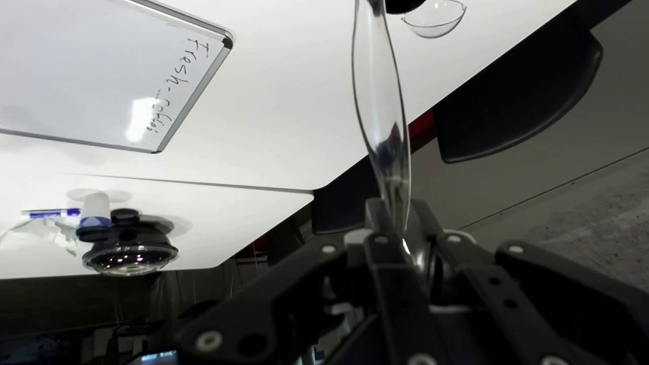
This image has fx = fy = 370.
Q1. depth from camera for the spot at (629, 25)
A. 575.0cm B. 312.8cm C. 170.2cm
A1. C

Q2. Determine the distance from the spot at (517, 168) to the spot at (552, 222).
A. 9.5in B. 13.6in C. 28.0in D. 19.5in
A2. B

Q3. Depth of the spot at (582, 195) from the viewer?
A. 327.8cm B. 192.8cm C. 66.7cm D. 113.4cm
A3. B

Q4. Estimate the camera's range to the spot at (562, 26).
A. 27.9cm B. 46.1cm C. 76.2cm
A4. C

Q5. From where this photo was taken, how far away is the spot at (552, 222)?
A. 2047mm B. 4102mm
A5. A

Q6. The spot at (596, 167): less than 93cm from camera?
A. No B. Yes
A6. A

